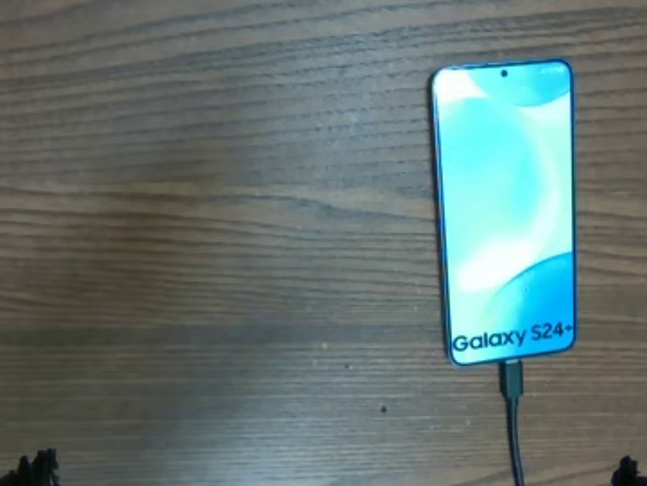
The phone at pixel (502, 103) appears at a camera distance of 0.296 m.
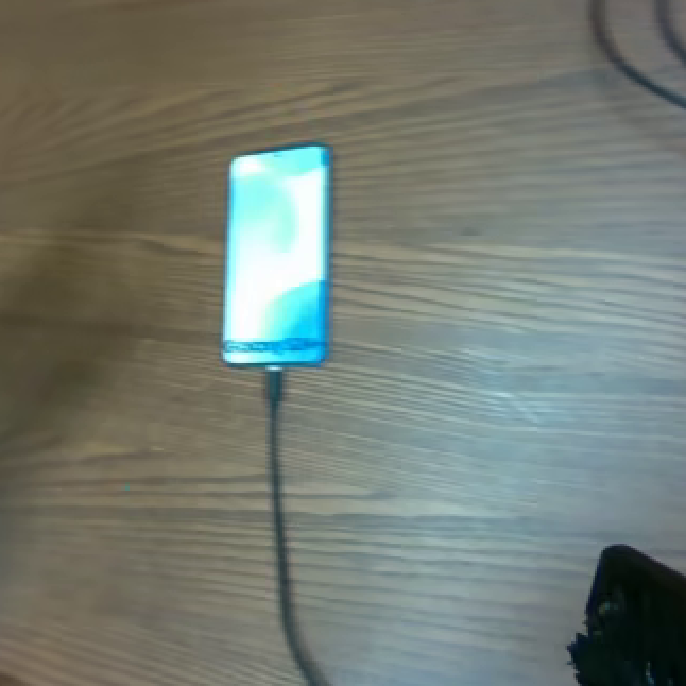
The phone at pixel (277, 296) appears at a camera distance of 0.481 m.
